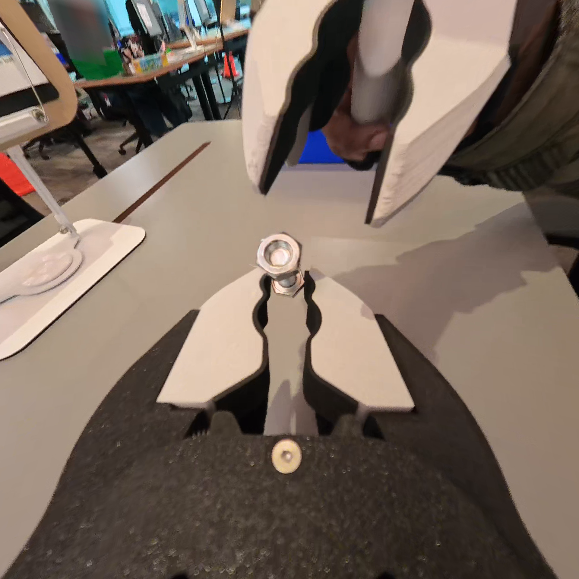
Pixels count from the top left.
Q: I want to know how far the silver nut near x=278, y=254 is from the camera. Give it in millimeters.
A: 97 millimeters
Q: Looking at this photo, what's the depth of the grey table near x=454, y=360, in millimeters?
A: 197 millimeters
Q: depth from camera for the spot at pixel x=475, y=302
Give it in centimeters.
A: 22.8 centimeters
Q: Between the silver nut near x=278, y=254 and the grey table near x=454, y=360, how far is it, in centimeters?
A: 18.6 centimeters
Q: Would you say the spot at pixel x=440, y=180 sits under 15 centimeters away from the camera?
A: no
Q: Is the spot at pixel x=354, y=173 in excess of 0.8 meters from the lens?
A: no
